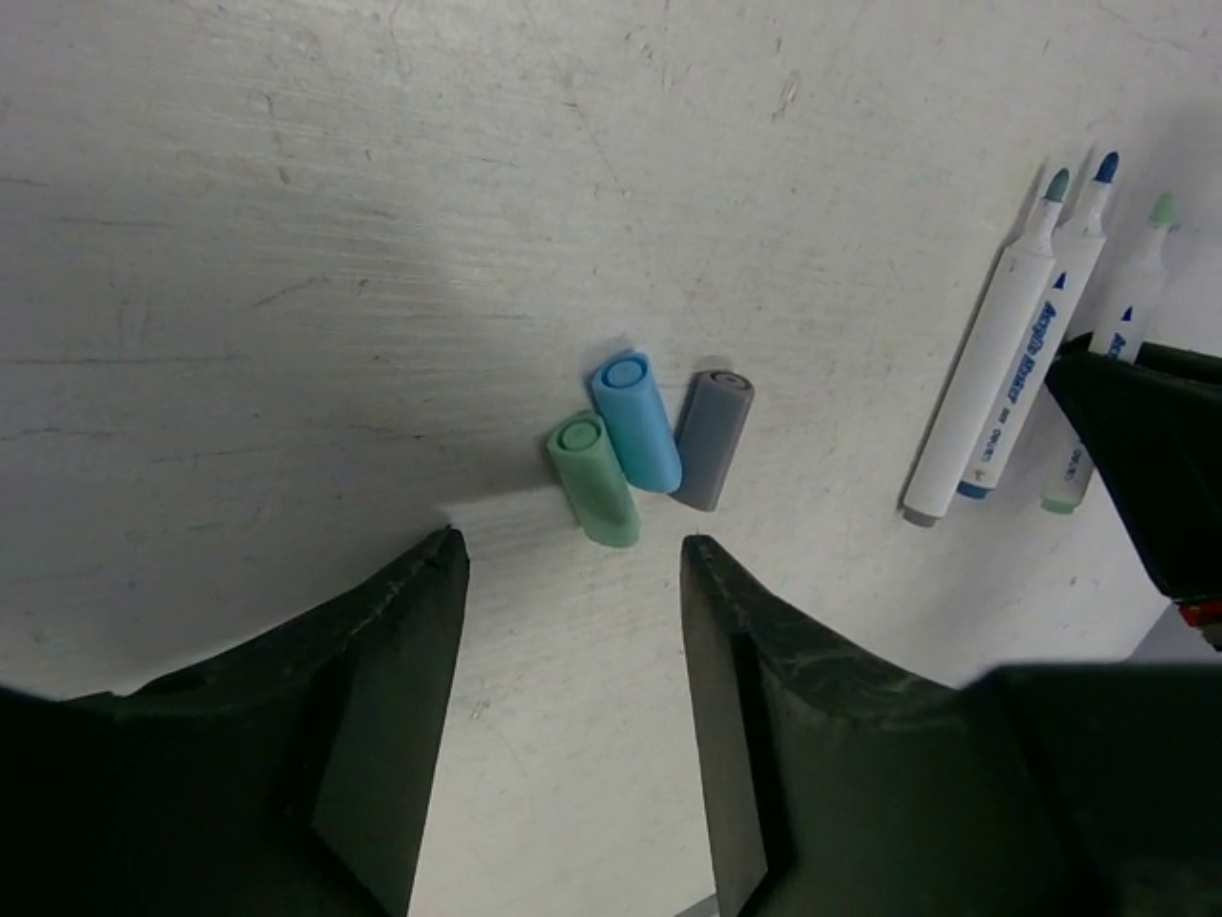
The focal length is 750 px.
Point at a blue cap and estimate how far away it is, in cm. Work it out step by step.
Position in the image: (625, 392)
Opposite edges: (610, 436), (666, 416)
Size in pixels = √((666 - 610)² + (436 - 416)²) = 59 px
Real size ≈ 1.2 cm
Distance from the camera = focal length · real size / size in pixels = 750 · 1.2 / 59 = 15.3 cm
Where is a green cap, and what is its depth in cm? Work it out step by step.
Position in the image: (579, 447)
Opposite edges: (568, 493), (621, 473)
Size in pixels = √((621 - 568)² + (493 - 473)²) = 57 px
Real size ≈ 1.2 cm
Distance from the camera = focal length · real size / size in pixels = 750 · 1.2 / 57 = 15.8 cm
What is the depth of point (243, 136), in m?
0.094
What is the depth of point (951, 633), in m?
0.352
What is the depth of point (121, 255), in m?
0.094
